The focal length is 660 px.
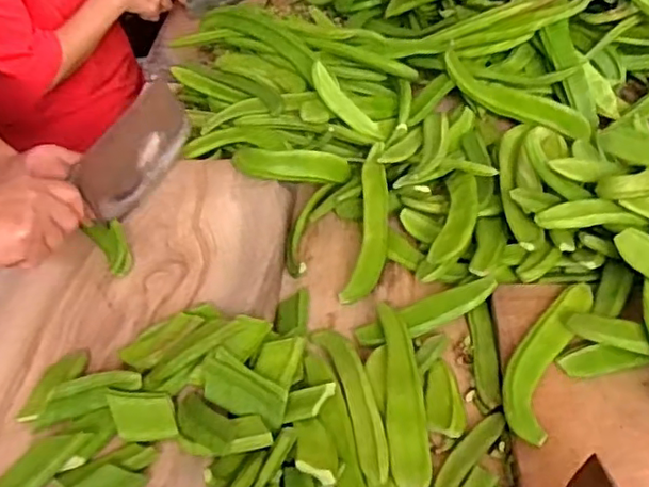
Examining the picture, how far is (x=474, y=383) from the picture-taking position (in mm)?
601

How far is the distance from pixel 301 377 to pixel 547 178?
33.0 cm

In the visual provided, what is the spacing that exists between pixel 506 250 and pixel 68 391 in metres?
0.429

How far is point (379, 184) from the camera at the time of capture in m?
0.752

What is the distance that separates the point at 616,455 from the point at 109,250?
0.516 metres

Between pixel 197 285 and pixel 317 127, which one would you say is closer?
pixel 197 285

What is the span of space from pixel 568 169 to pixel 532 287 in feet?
0.439

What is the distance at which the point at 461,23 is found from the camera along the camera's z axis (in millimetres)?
908

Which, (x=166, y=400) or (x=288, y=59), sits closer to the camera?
(x=166, y=400)

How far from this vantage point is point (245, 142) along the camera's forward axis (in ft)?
2.720

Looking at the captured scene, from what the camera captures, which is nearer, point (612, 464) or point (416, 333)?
point (612, 464)

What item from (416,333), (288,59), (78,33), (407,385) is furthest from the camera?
(78,33)

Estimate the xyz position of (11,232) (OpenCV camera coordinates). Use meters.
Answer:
(-0.264, -0.009, 0.580)

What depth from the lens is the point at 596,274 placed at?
0.650 m

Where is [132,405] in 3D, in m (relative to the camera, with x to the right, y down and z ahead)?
(-0.151, 0.128, 0.540)

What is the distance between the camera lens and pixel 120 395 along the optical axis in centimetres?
54.5

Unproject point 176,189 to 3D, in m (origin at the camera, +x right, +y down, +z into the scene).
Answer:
(-0.172, -0.064, 0.785)

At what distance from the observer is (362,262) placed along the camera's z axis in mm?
713

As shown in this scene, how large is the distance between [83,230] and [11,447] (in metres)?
0.250

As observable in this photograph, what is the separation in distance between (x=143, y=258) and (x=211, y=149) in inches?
7.40

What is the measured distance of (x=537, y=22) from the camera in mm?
867

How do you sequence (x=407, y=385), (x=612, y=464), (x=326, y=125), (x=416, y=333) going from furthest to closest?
(x=326, y=125), (x=416, y=333), (x=407, y=385), (x=612, y=464)

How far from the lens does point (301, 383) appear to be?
60.6 centimetres
